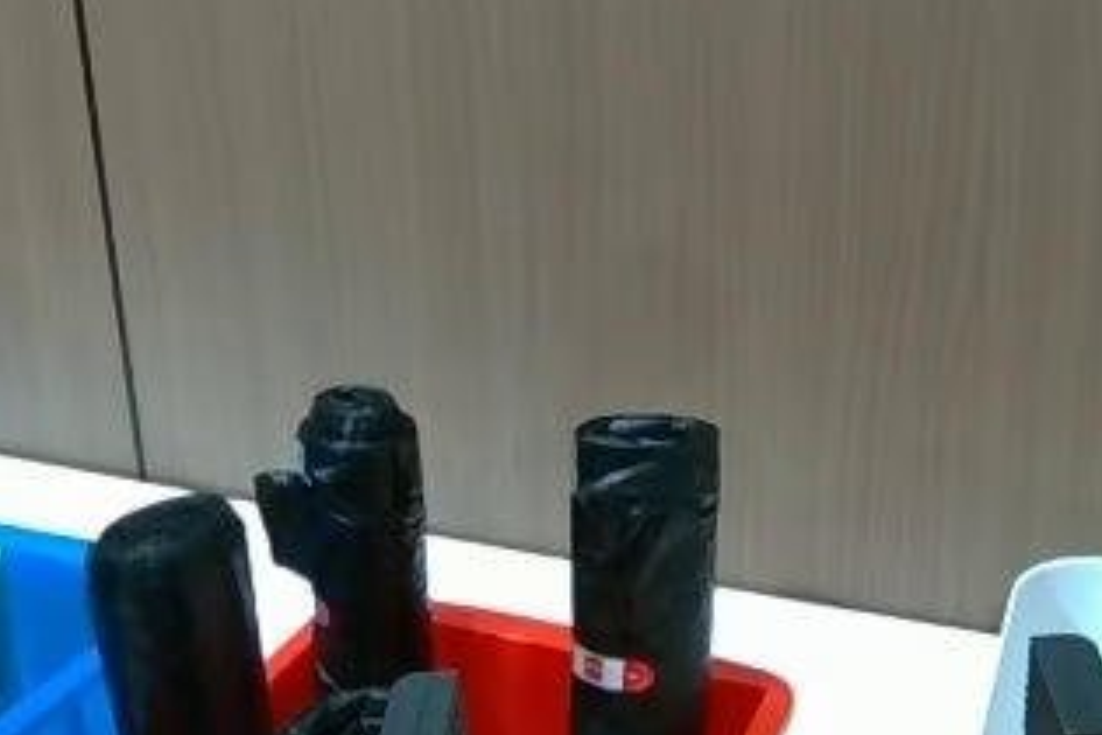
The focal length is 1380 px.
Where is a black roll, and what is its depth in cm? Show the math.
Position in the image: (645, 470)
Edges: (575, 670), (704, 670)
Apparent size = 704 - 575 = 129 px
Physical size ~ 4.0 cm
Distance from the camera = focal length * physical size / apparent size = 1380 * 4.0 / 129 = 42.8 cm
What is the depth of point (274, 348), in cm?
69.1
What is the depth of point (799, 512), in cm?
63.2
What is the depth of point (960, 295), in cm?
57.7
